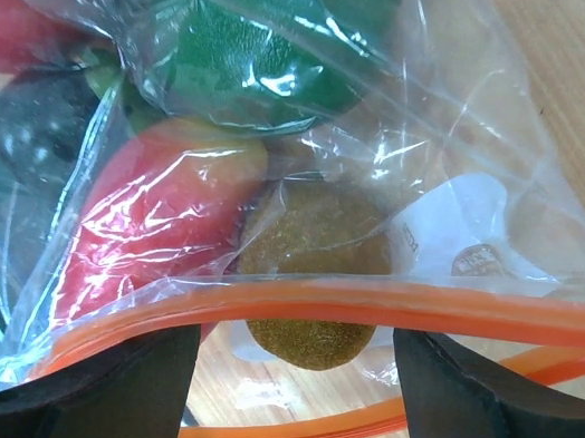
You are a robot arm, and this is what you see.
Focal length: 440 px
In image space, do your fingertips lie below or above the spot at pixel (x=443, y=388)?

above

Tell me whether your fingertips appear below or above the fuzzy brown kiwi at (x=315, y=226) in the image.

below

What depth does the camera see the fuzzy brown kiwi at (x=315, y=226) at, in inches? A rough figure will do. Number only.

6

